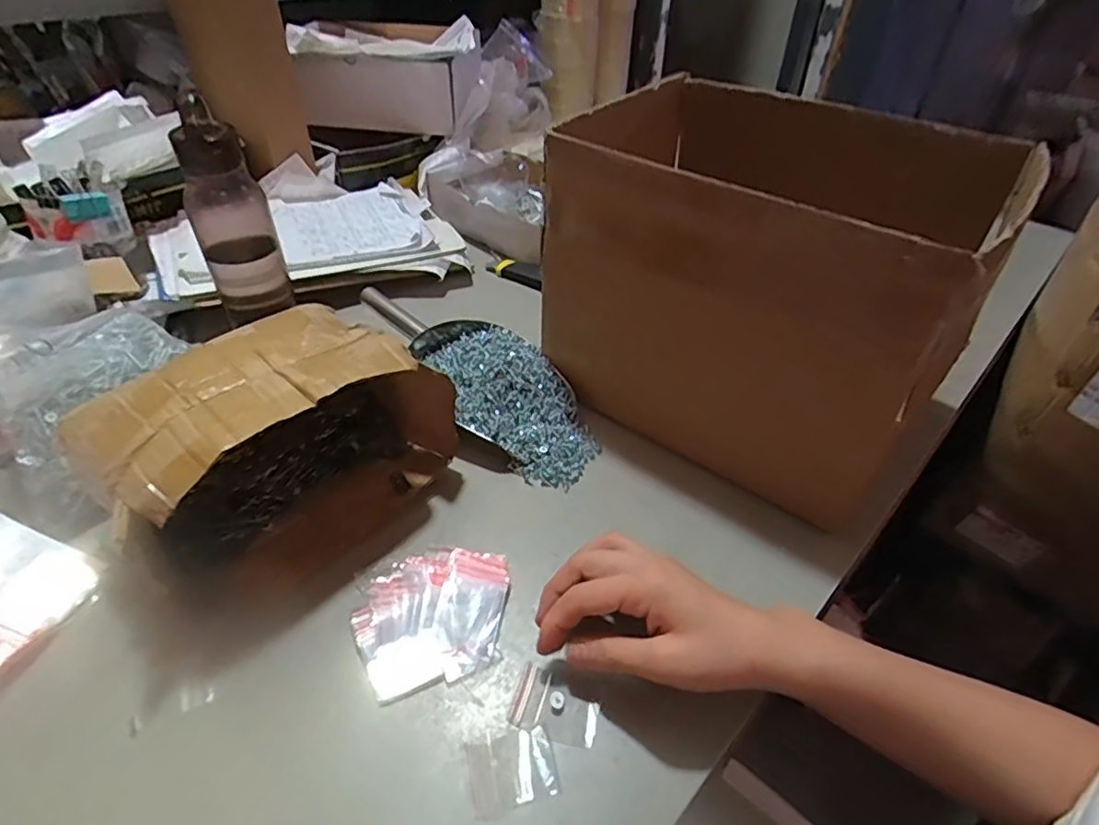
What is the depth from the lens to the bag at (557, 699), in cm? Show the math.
Edges: (517, 686), (600, 717)
Actual span parallel to the image plane ≈ 5.6 cm
Apparent span = √((600 - 517)² + (717 - 686)²) = 89 px
Focal length ≈ 590 px
Depth = focal length × actual span / apparent span = 590 × 5.6 / 89 = 37.1 cm
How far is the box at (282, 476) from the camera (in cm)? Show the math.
Edges: (121, 556), (449, 382)
Actual span parallel to the image plane ≈ 28.1 cm
Apparent span = √((449 - 121)² + (556 - 382)²) = 371 px
Depth = focal length × actual span / apparent span = 590 × 28.1 / 371 = 44.7 cm
